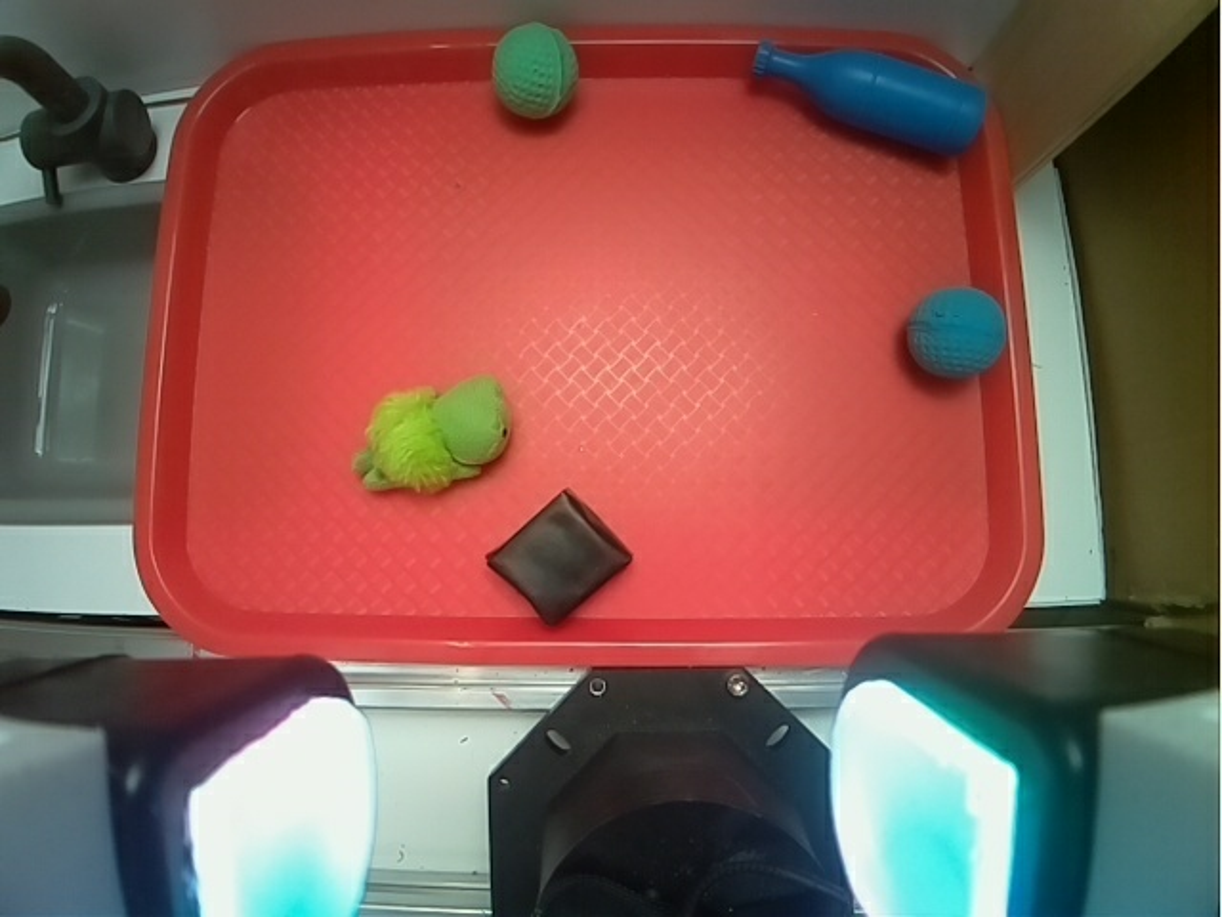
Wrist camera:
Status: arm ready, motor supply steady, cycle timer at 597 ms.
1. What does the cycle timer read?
The cycle timer reads 597 ms.
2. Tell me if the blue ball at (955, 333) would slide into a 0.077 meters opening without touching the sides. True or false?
true
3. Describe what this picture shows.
Two balls, a bottle, a fuzzy toy and a dark square object are spread out on a tray next to a sink, with parts of a gripper in the foreground.
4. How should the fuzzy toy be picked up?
Gently, around its body
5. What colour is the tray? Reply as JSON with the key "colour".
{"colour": "red"}
